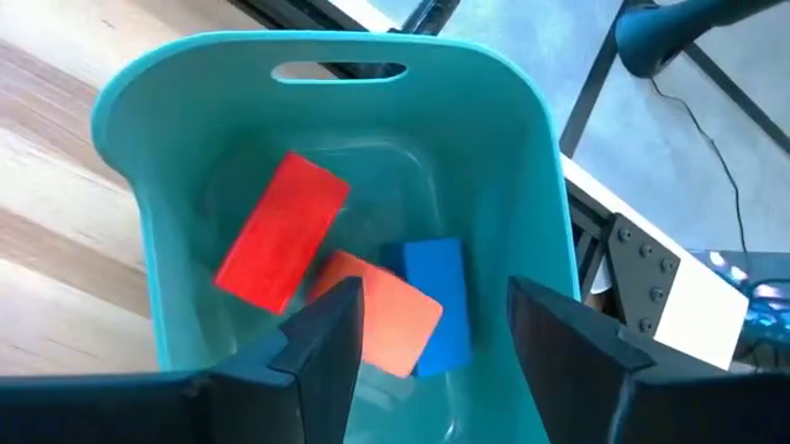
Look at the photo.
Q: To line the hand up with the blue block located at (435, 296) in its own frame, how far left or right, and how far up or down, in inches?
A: right: 0.2 and down: 1.6
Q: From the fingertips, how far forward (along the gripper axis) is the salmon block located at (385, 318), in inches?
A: 1.7
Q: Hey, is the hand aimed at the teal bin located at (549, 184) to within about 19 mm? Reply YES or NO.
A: NO
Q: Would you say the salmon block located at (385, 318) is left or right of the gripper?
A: left
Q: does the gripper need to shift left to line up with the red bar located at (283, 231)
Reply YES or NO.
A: YES
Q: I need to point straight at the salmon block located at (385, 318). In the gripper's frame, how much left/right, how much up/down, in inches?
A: left: 0.7 and down: 1.5
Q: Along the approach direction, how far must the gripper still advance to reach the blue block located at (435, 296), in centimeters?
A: 6.6
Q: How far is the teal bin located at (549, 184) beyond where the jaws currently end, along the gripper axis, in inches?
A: 2.1
